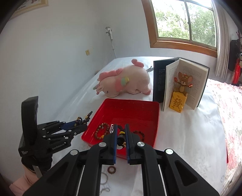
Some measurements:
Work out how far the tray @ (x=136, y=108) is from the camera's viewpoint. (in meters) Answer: approx. 0.413m
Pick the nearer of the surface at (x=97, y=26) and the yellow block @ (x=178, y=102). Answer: the yellow block @ (x=178, y=102)
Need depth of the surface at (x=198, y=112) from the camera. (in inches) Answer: approx. 12.6in
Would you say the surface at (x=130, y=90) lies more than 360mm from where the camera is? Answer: yes
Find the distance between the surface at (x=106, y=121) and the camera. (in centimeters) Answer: approx. 42.0cm
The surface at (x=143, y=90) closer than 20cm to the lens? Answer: no
